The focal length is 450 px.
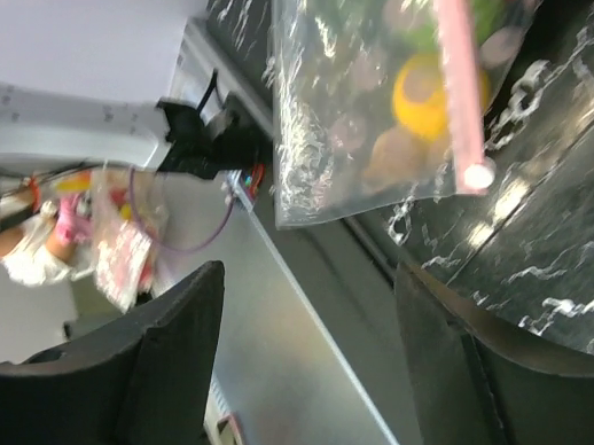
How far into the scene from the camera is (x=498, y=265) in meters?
0.361

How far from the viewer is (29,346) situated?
7.098 feet

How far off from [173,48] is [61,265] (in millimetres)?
1041

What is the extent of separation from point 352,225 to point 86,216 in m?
1.210

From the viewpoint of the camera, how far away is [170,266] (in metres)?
0.949

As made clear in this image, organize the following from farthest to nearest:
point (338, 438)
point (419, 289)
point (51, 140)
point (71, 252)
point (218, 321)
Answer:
point (71, 252), point (338, 438), point (51, 140), point (218, 321), point (419, 289)

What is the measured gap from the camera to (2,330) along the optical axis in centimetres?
213.2

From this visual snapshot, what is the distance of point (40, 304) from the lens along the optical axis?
2.292m

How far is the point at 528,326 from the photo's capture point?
0.346 meters

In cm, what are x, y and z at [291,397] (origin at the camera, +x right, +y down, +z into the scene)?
(-0.7, 24.1, 62.3)

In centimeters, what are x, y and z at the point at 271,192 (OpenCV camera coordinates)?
(-3.4, -4.1, 60.5)

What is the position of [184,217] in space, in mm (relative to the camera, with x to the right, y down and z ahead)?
(-214, -10, 863)

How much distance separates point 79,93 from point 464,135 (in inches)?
29.86

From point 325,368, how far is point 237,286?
0.221m

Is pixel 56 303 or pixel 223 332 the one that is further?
pixel 56 303

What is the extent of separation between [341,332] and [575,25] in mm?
374

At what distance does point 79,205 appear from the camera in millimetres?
1453

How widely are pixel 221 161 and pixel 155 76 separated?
35.5cm

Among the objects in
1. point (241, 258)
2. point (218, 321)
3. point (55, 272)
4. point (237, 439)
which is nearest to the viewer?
point (218, 321)

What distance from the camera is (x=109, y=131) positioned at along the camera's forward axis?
1.537ft

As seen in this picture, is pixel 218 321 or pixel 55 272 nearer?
pixel 218 321

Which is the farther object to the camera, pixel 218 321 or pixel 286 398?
pixel 286 398

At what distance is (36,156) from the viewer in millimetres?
450
